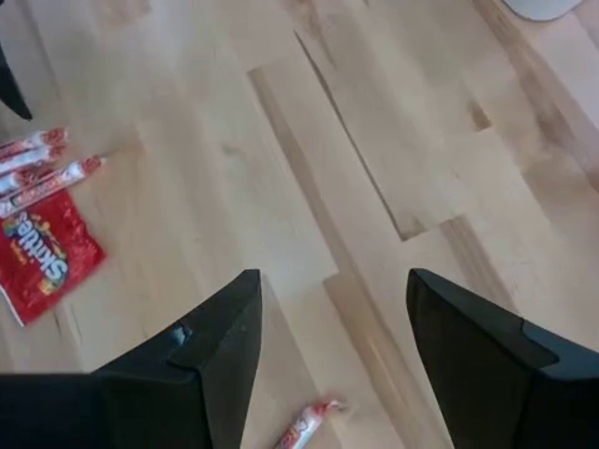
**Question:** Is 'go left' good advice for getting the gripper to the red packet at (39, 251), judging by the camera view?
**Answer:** yes

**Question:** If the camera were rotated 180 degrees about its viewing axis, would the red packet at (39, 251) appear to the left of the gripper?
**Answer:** no

